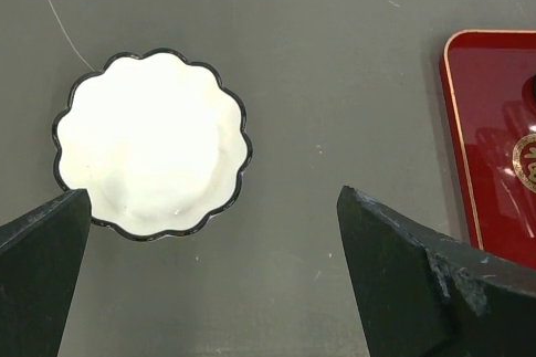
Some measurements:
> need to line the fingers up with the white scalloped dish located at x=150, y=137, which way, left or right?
left
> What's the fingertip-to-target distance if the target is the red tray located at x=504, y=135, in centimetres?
35 centimetres
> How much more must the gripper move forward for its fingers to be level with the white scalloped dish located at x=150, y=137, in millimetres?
140 millimetres
